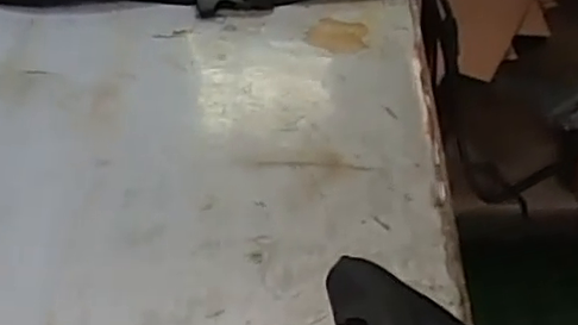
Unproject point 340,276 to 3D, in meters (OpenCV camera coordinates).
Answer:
(0.019, 0.043, 0.282)

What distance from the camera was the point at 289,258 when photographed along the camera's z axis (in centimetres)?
38.4

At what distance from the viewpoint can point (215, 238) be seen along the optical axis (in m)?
0.39

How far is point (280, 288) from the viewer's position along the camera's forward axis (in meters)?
0.37

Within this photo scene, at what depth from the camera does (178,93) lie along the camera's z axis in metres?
0.46

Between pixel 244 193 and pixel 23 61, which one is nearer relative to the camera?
pixel 244 193

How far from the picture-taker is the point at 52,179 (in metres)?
0.41

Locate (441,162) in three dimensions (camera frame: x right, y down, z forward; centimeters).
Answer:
(8.6, 0.0, 43.9)

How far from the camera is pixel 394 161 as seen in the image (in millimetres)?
434

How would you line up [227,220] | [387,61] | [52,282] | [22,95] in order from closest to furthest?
[52,282] < [227,220] < [22,95] < [387,61]

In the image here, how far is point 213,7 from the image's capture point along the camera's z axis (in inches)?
20.47

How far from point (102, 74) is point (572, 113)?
1.06 metres

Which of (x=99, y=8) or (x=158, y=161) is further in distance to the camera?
(x=99, y=8)

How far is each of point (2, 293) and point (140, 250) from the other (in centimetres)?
7.4

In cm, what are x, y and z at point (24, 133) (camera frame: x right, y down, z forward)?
(-16.2, -1.7, 42.8)

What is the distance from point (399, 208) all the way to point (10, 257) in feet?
0.69

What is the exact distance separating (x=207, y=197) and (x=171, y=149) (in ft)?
0.14

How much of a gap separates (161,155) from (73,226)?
70 millimetres

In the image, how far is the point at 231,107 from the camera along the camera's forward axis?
0.45m

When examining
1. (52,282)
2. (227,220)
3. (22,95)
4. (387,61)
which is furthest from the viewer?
(387,61)

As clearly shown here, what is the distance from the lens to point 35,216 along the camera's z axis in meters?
0.39
